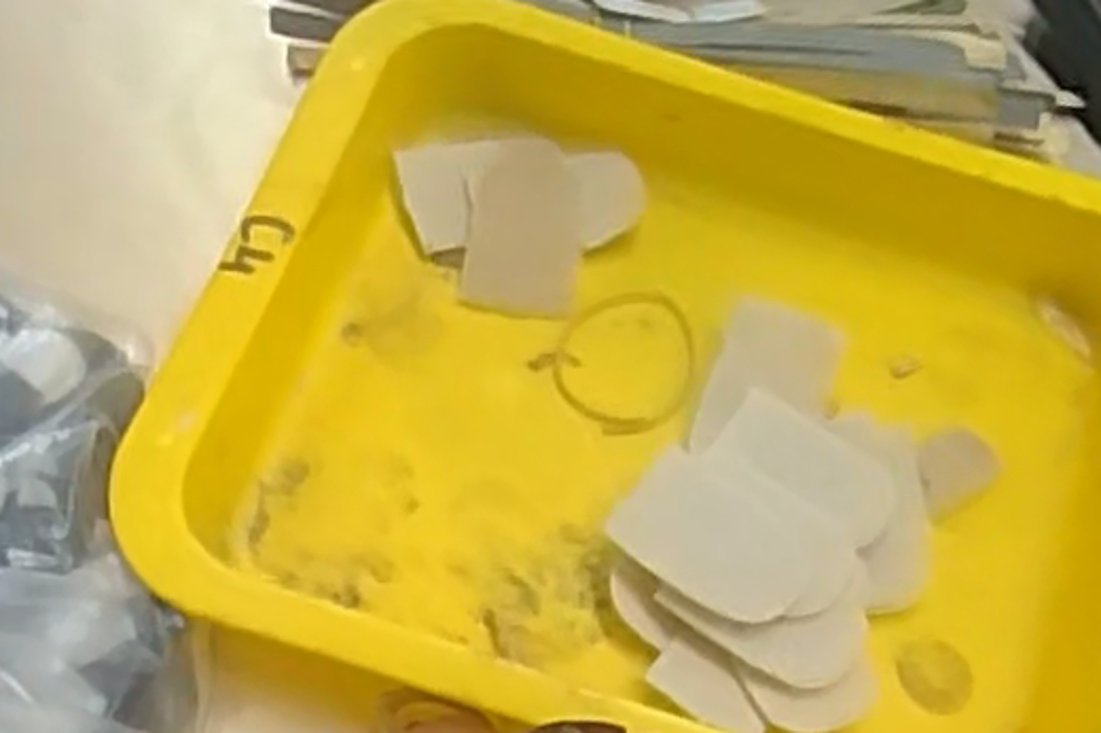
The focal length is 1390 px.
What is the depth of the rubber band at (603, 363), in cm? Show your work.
Opposite edges: (571, 409), (677, 303)
Real span ~ 4.3 cm
Apparent span = sqrt((677 - 571)**2 + (409 - 303)**2) = 150 px
Depth = focal length * real span / apparent span = 1390 * 4.3 / 150 = 39.8 cm
